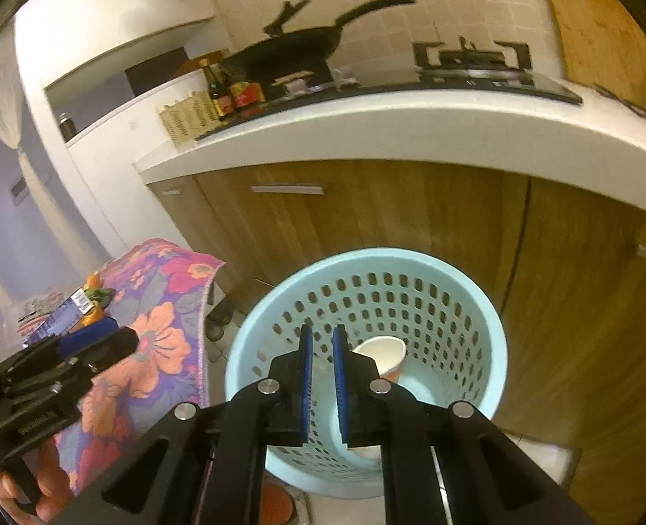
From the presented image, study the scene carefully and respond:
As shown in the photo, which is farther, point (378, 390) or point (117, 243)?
point (117, 243)

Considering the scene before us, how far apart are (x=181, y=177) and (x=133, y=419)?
56.4 centimetres

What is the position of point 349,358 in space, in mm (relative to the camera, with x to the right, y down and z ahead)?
(10, 36, 94)

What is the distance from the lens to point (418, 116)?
0.603ft

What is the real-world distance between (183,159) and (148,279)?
10.92 inches

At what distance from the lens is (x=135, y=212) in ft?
2.457

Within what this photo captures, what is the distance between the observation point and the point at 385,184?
27.8 centimetres

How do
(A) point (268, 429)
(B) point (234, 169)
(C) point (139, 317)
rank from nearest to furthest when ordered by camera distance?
(A) point (268, 429) < (C) point (139, 317) < (B) point (234, 169)

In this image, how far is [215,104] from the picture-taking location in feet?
2.611

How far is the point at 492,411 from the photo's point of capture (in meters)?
0.146

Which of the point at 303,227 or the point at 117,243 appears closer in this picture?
the point at 303,227

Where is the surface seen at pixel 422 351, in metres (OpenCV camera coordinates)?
(0.152, 0.136, 0.375)

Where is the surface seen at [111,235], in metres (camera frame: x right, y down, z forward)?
(-0.710, -0.096, 0.692)

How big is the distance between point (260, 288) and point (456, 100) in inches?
27.08

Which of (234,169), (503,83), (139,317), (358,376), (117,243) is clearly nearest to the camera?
(358,376)

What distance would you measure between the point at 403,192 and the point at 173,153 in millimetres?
609

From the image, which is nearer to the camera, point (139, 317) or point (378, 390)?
point (378, 390)

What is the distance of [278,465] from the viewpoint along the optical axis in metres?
0.162

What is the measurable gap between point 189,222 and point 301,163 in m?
0.586

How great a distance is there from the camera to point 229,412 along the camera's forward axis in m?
0.064

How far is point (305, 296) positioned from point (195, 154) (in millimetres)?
337

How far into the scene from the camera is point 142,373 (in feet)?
0.663

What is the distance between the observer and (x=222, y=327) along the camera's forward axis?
3.871 ft
